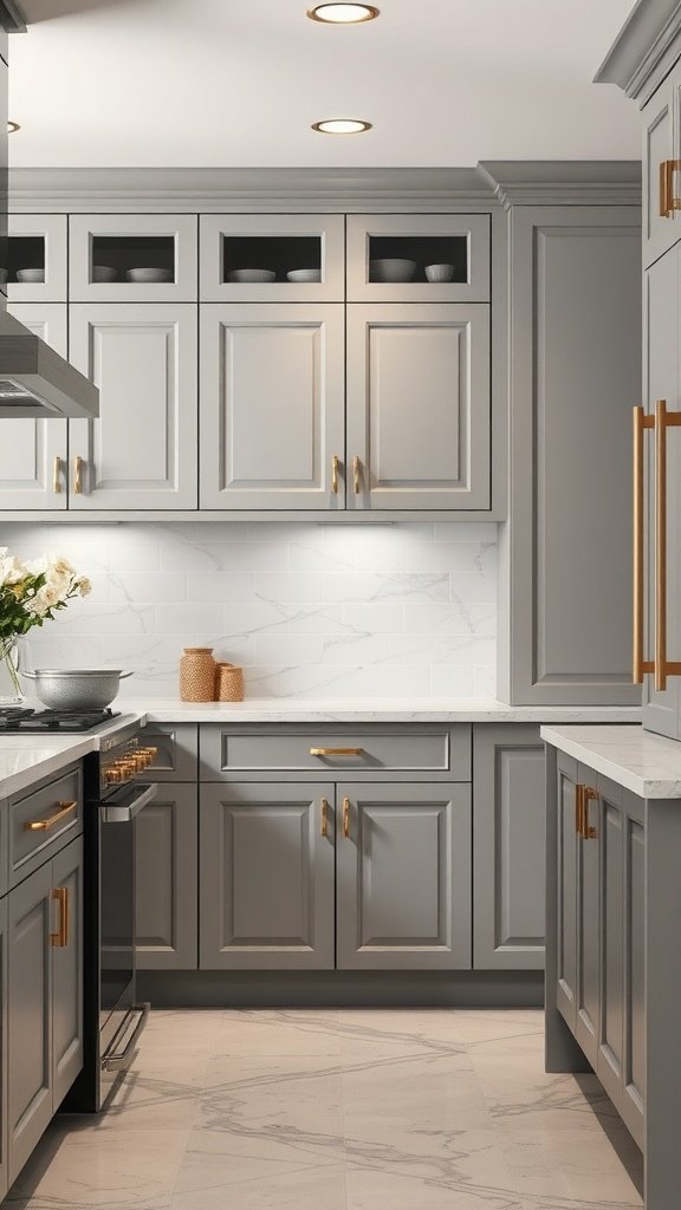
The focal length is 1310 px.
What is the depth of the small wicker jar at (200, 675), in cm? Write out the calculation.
Endpoints: (197, 647), (197, 703)
True span: about 19.3 cm
Apparent span = 703 - 647 = 56 px
Distance = focal length * true span / apparent span = 1310 * 19.3 / 56 = 451.5 cm
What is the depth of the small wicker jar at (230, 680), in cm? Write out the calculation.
Endpoints: (229, 663), (229, 703)
True span: about 13.7 cm
Apparent span = 703 - 663 = 40 px
Distance = focal length * true span / apparent span = 1310 * 13.7 / 40 = 448.7 cm
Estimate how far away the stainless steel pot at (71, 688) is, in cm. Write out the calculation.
Endpoints: (24, 674), (132, 673)
True span: about 30.3 cm
Apparent span = sqrt((132 - 24)^2 + (674 - 673)^2) = 108 px
Distance = focal length * true span / apparent span = 1310 * 30.3 / 108 = 367.5 cm
